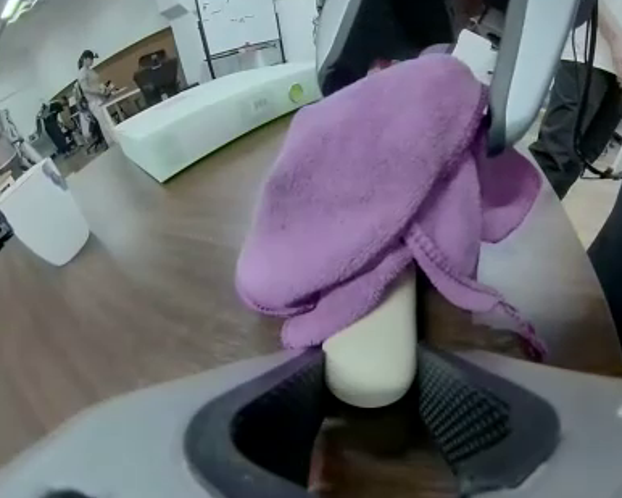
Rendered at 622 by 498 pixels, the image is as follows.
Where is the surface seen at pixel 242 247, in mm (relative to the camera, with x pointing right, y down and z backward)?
(-51, -1, -184)

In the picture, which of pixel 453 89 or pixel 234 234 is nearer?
pixel 453 89

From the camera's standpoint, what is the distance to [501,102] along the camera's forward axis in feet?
0.249

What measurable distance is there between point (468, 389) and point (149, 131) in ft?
1.111

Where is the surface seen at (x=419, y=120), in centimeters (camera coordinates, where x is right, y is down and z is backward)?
(4.4, -5.4, -8.6)

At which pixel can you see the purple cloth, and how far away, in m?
(363,184), 0.098 m

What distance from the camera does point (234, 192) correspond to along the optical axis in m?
0.236

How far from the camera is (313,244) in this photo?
0.109 meters

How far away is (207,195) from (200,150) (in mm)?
93

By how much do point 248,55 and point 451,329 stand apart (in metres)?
3.149

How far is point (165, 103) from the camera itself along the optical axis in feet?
1.195

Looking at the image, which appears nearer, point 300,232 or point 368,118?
point 368,118

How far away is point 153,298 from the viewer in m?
0.168

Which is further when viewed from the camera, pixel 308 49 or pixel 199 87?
pixel 308 49

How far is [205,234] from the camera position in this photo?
203 mm

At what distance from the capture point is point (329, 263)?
9.4 cm

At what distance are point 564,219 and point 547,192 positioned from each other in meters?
0.040

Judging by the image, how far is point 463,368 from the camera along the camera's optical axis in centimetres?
5.2
